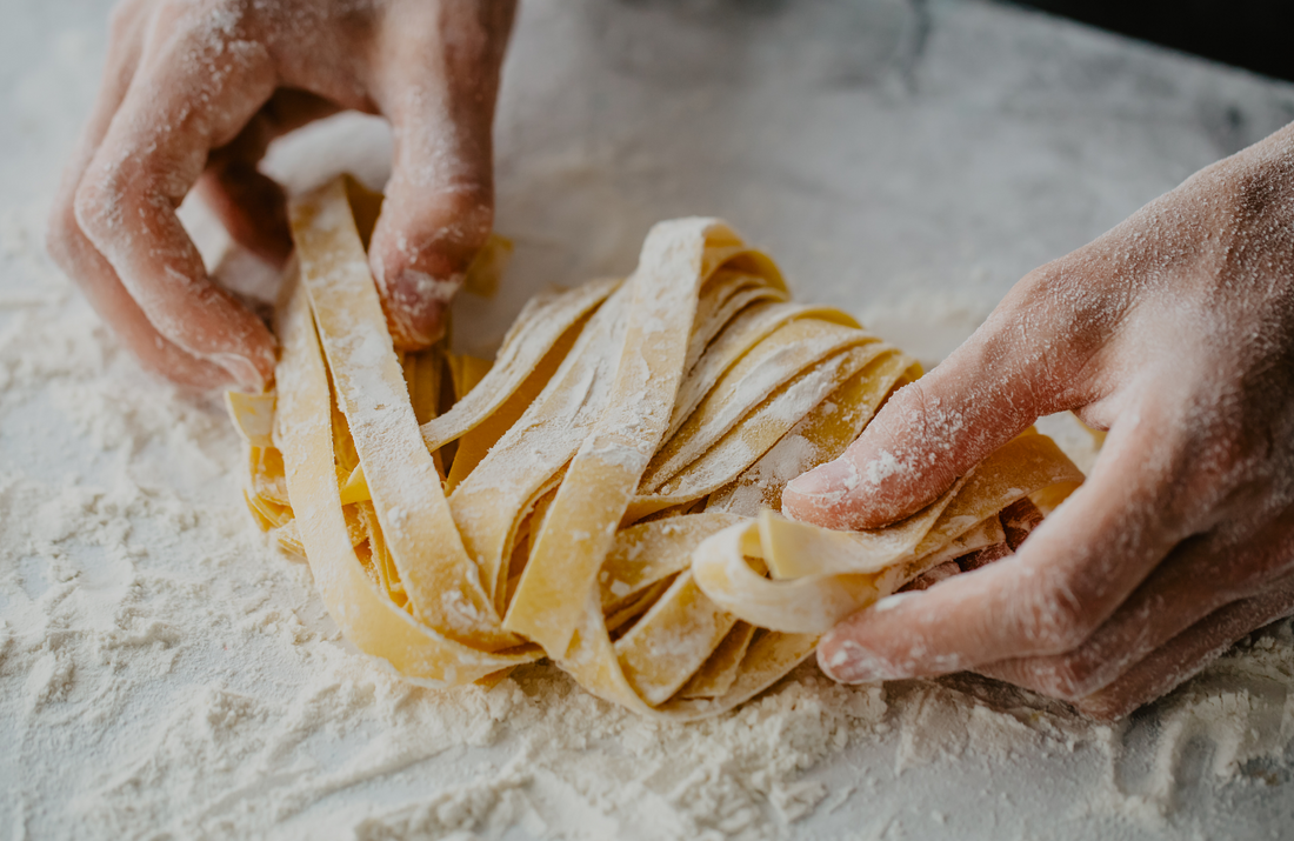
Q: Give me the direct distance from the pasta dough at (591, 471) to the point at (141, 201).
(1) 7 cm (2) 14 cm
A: 2
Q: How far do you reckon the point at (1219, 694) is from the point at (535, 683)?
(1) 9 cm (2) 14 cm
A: 2
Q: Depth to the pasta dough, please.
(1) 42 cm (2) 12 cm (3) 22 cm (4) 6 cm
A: 3
